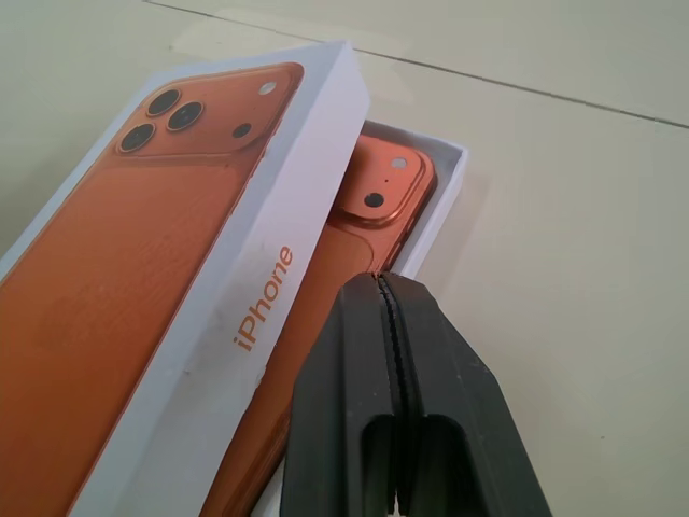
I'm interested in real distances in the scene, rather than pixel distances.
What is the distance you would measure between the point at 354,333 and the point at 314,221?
57 millimetres

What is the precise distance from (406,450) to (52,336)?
0.10 m

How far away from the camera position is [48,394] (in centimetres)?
10.3

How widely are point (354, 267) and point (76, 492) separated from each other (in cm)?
8.6

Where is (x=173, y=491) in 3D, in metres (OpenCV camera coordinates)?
(-0.034, 0.048, 0.086)

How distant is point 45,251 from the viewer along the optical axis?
0.14m

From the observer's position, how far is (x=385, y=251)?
0.441 ft

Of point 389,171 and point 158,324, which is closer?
point 158,324

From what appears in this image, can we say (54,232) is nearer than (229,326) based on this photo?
No

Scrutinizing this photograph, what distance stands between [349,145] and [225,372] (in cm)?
7.7

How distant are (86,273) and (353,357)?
98 millimetres

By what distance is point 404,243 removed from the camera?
13.8 centimetres

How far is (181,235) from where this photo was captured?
114 millimetres

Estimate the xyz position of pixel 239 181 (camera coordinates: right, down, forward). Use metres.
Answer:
(-0.027, -0.021, 0.116)

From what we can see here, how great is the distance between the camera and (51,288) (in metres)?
0.13

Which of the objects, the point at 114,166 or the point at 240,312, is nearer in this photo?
the point at 240,312

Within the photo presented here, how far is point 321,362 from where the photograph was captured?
0.218 feet

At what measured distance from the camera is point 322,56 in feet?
0.45

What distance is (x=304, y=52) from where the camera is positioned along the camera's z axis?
14.2 cm

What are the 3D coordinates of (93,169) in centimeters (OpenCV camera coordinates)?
(-9.5, -3.4, 16.2)
